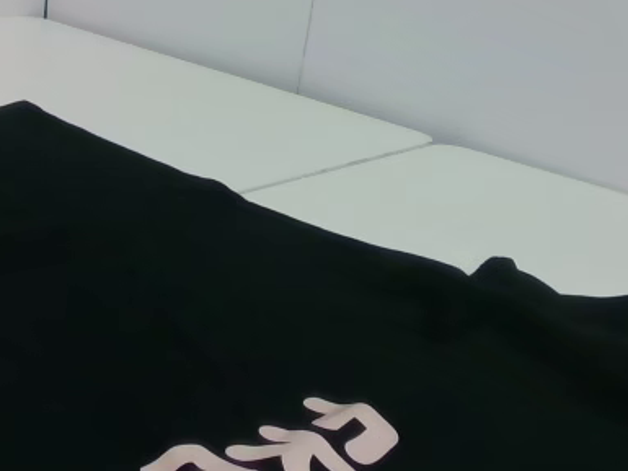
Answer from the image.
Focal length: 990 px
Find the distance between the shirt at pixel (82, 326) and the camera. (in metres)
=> 0.454
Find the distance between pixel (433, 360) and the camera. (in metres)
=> 0.477
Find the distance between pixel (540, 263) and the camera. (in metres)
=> 0.670
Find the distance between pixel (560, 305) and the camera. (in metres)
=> 0.564
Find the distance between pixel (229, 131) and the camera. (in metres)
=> 0.847
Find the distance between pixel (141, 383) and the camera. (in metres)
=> 0.415
